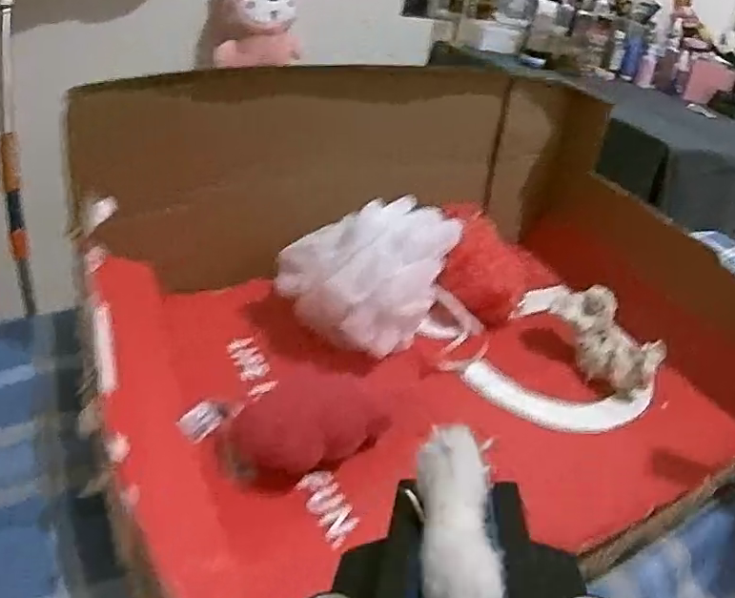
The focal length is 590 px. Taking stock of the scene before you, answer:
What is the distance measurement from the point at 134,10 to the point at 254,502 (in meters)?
1.033

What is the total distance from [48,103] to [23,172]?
14.4 centimetres

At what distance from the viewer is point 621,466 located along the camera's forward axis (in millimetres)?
270

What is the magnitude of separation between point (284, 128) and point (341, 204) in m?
0.070

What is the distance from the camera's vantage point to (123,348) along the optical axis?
26.1cm

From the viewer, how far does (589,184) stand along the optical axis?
421 mm

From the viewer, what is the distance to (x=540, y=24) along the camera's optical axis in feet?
3.897

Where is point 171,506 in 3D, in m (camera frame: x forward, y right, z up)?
(0.203, -0.076, -0.076)

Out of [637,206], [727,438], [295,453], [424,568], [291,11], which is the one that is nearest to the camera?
[424,568]

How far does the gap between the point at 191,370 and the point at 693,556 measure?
267 millimetres

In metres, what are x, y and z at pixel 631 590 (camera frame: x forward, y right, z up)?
(0.201, 0.106, -0.120)

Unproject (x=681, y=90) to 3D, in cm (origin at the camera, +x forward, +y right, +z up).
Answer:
(129.1, 78.6, 56.3)

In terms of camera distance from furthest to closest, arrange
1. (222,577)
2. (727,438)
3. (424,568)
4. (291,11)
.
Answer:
1. (291,11)
2. (727,438)
3. (222,577)
4. (424,568)

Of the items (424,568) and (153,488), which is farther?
(153,488)

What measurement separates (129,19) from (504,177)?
2.910 ft

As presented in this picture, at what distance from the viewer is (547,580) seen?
8.1cm

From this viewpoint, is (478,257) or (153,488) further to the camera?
(478,257)

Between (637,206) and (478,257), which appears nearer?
(478,257)

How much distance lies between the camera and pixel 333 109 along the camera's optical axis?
13.40 inches

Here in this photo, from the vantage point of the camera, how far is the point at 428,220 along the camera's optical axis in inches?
12.42

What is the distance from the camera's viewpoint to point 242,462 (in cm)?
25.0

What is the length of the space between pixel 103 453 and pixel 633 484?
0.787 ft

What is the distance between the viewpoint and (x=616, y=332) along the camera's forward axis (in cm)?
34.0
